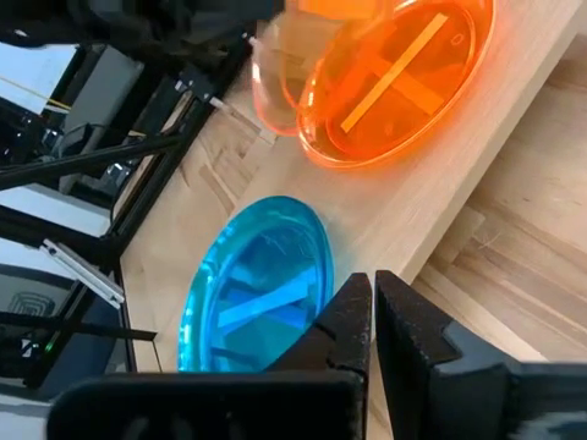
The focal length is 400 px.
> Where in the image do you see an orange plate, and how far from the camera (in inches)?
(393, 73), 10.6 inches
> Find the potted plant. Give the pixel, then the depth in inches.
No potted plant visible.
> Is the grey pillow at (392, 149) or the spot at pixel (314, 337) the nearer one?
Not in view.
